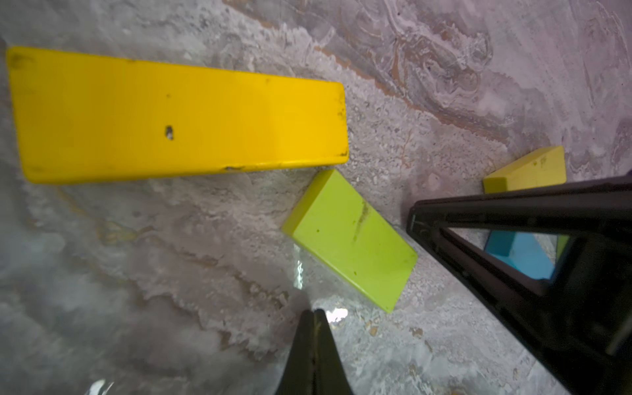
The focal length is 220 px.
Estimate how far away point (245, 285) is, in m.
0.086
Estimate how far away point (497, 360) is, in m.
0.165
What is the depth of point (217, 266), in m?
0.082
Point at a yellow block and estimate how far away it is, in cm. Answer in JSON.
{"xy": [177, 116], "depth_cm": 6.3}
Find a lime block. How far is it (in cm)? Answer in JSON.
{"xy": [352, 239], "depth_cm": 8.9}
